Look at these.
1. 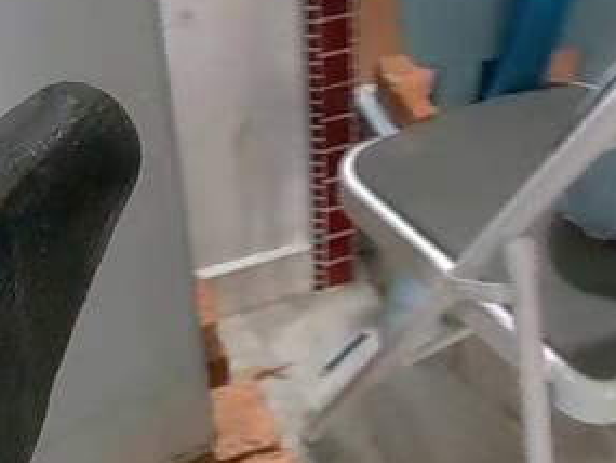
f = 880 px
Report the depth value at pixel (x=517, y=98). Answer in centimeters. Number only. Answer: 98.5
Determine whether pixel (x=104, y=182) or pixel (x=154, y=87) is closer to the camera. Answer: pixel (x=104, y=182)
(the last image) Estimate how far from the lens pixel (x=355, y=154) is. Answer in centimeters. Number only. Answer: 91.0
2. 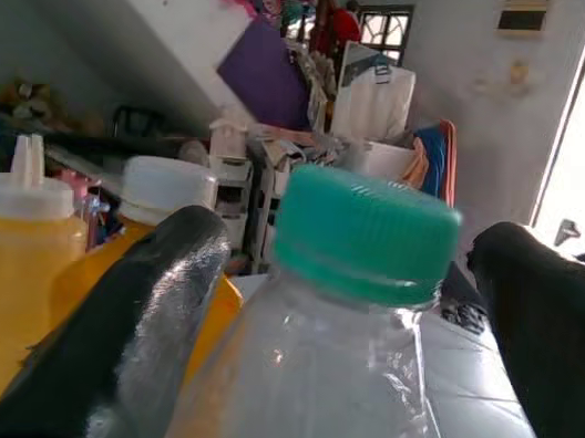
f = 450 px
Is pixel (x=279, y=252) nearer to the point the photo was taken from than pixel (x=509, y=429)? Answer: Yes.
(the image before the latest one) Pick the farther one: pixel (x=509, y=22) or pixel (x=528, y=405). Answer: pixel (x=509, y=22)
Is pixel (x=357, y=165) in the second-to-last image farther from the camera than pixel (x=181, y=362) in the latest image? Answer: Yes.
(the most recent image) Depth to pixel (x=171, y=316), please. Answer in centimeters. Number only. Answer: 7.1
